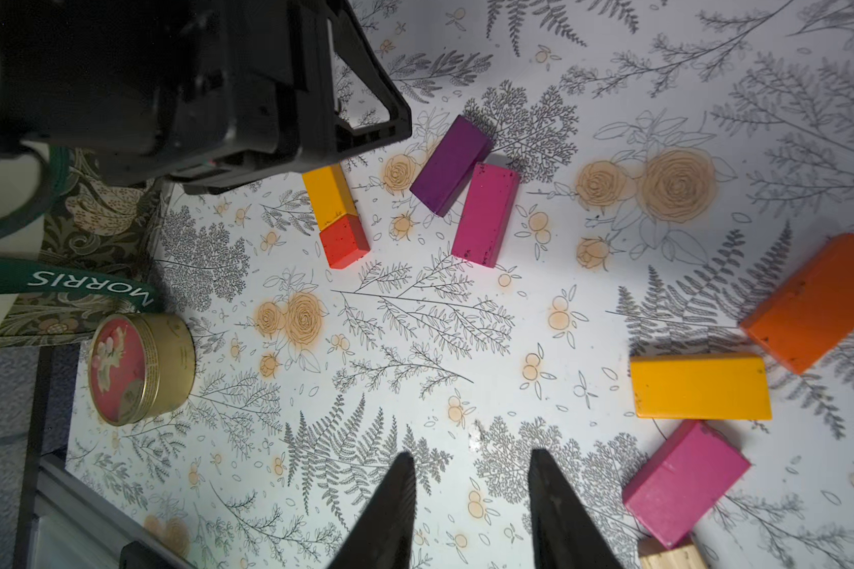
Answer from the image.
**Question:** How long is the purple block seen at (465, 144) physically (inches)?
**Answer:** 2 in

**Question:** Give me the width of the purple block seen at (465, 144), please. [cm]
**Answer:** 3 cm

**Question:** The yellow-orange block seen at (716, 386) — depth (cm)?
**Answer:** 17 cm

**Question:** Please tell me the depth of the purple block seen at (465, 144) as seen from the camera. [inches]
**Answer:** 9 in

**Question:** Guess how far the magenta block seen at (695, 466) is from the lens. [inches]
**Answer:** 7 in

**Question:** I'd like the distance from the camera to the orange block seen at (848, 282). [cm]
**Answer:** 16 cm

